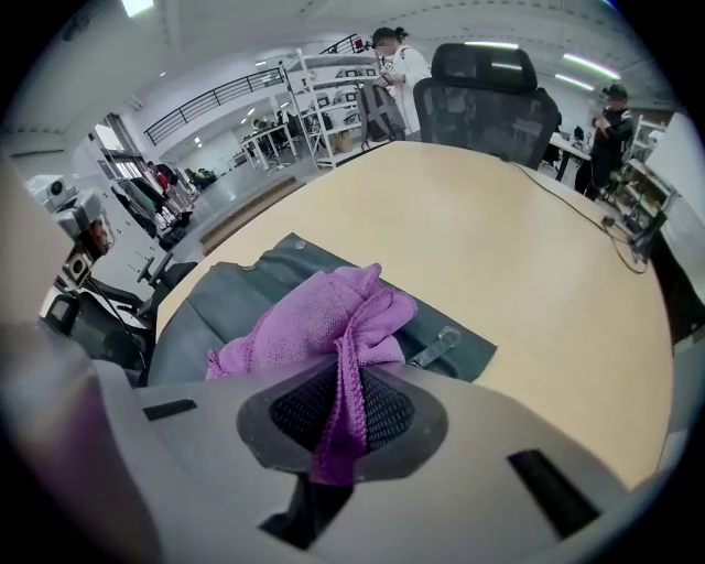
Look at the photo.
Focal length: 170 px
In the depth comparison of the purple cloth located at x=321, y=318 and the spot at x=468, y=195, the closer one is the purple cloth located at x=321, y=318.
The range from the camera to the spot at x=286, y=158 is 3.24 meters.
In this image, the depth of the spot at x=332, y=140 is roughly 2.51 meters.
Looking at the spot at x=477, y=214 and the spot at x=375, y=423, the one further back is the spot at x=477, y=214.
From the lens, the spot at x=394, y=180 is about 0.35 meters away.
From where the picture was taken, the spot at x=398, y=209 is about 0.28 meters away.
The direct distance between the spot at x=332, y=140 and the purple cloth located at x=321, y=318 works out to 3.49 meters.
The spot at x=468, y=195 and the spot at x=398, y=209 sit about 0.15 meters from each other.
